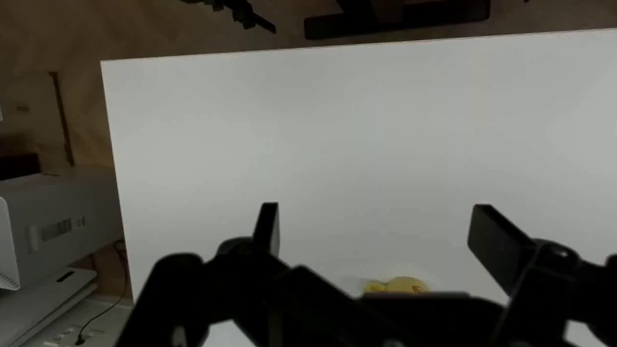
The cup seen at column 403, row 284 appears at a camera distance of 0.596 m.
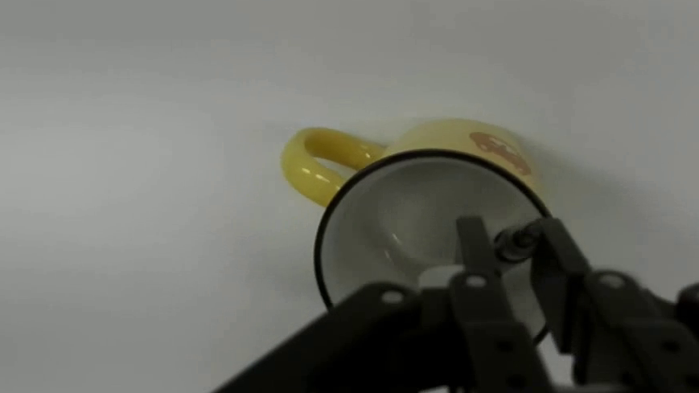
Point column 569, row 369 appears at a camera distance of 0.314 m.
